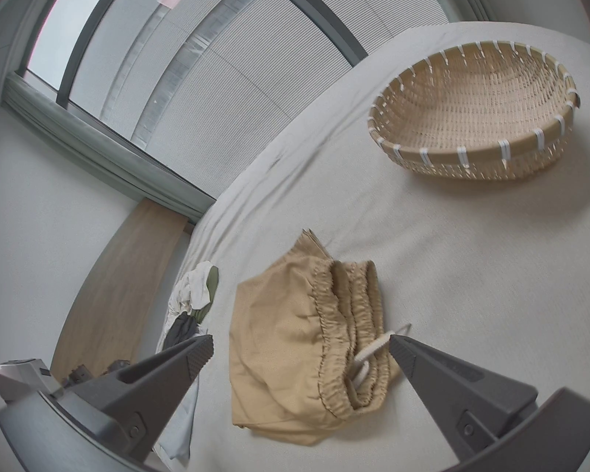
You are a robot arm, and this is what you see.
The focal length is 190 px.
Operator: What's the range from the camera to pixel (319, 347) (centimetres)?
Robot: Around 17.5 centimetres.
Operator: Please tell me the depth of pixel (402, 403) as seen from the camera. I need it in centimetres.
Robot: Maybe 11.4 centimetres.
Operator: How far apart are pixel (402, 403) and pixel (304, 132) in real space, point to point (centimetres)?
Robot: It comes to 77.2 centimetres.
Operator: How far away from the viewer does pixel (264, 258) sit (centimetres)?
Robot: 40.4 centimetres or so.
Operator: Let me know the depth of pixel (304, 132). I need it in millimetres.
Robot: Somewhere near 668 millimetres.
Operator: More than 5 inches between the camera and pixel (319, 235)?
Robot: yes
